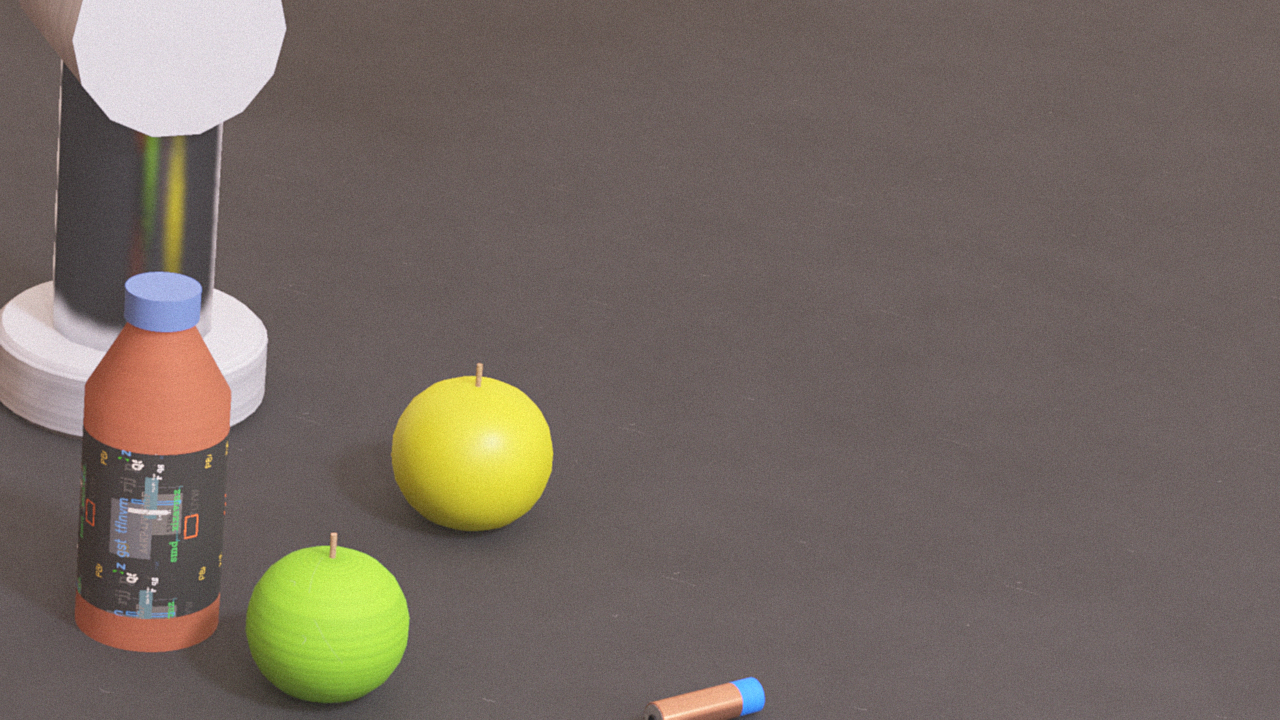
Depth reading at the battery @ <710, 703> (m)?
About 1.58 m
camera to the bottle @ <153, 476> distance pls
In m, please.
About 1.57 m
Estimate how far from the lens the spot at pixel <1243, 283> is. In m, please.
About 2.09 m
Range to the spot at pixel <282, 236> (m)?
About 2.02 m
